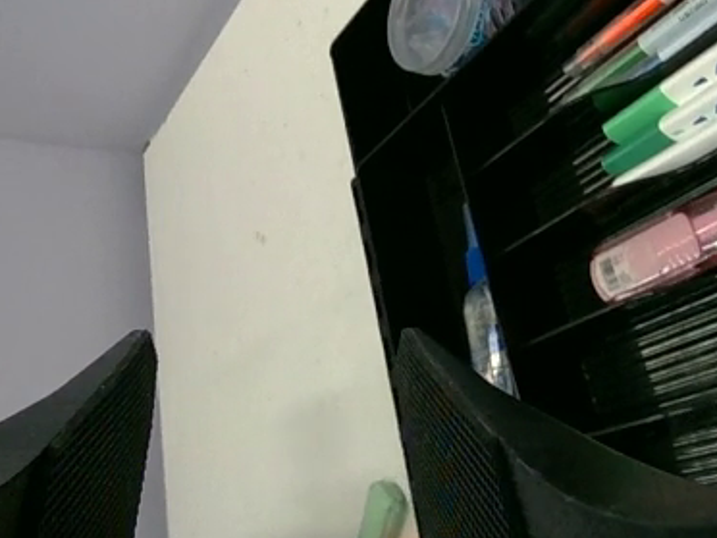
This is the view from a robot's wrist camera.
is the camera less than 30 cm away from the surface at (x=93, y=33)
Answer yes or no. No
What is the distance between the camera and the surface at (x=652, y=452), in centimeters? Approximately 31.2 cm
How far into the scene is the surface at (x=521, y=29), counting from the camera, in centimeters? Approximately 33.4 cm
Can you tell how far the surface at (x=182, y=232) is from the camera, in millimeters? Approximately 819 mm
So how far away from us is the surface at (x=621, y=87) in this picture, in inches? Approximately 12.5 in
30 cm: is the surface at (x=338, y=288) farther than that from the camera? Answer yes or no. Yes
